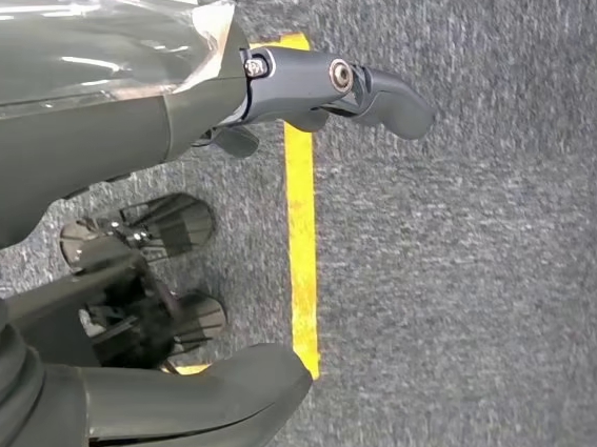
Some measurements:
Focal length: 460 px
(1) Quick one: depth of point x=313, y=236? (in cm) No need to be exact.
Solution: 67
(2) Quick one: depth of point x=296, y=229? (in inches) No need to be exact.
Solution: 26
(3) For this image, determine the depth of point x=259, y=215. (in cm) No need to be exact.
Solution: 66
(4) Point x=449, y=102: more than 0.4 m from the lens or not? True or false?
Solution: True
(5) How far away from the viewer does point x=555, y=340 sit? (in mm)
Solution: 798
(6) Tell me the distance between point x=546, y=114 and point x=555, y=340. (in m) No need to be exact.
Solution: 0.41
